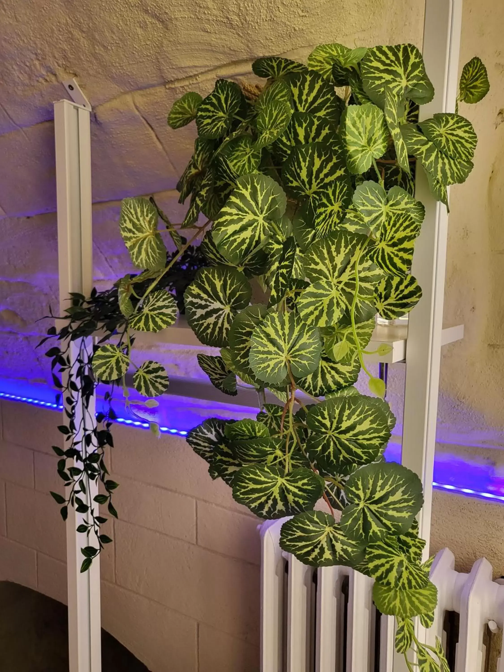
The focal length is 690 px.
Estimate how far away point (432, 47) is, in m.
0.803
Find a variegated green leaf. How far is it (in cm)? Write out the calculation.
Position in the image: (336, 278)
Edges: (316, 325), (354, 235)
Size in pixels = sqrt((354 - 316)^2 + (325 - 235)^2) = 98 px
Actual size ≈ 10.4 cm
Distance = focal length * actual size / size in pixels = 690 * 10.4 / 98 = 73.2 cm
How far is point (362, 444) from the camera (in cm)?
73.1
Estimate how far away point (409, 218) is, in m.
0.755
